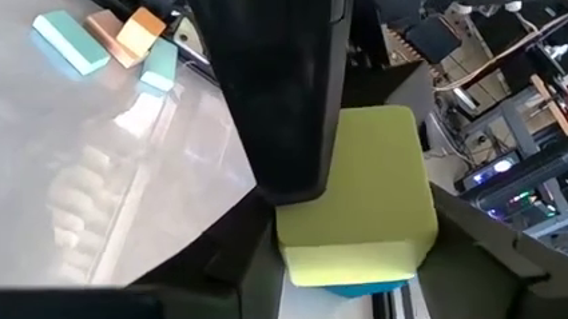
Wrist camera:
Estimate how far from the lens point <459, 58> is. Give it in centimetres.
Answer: 488.9 centimetres.
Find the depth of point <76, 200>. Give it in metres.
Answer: Looks like 0.329 metres.
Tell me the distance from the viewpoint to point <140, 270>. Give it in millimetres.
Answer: 335 millimetres or so.
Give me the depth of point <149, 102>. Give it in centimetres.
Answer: About 43.1 centimetres from the camera.
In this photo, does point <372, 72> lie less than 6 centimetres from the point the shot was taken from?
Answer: Nope
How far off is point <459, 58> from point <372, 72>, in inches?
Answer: Roughly 207.5 inches in a straight line.
